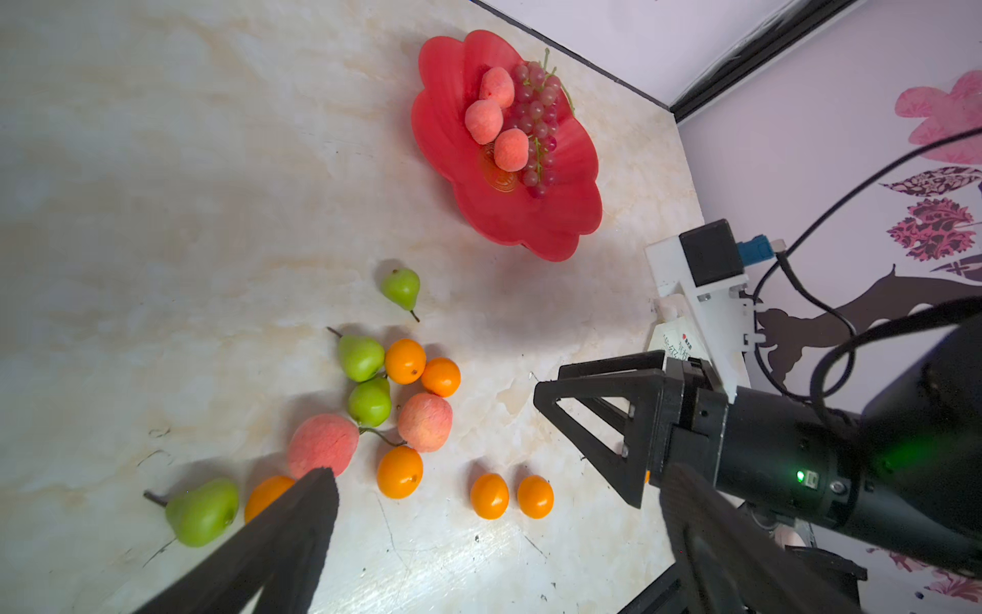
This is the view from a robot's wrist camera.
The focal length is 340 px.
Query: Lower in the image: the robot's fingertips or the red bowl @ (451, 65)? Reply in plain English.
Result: In the image, the robot's fingertips appear lower than the red bowl @ (451, 65).
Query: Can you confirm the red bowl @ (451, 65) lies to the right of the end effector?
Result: Nope
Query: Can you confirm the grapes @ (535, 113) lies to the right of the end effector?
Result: Yep
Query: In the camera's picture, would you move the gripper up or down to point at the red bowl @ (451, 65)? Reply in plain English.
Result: In my own camera frame, to point at the red bowl @ (451, 65) I have to go up.
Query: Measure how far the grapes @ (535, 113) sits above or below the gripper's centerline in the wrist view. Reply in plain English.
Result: In the tool frame, the grapes @ (535, 113)'s up/down displacement from the approach line is 8.2 cm up.
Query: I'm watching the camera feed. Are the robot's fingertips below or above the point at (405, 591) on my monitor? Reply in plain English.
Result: In the frame, the robot's fingertips are above the point at (405, 591).
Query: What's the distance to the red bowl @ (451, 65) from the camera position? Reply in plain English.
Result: From where the picture was taken, the red bowl @ (451, 65) is about 35.8 cm away.
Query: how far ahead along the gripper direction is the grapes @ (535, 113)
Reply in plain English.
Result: For the fingertips to be even with the grapes @ (535, 113), the arm must advance 38.7 cm.
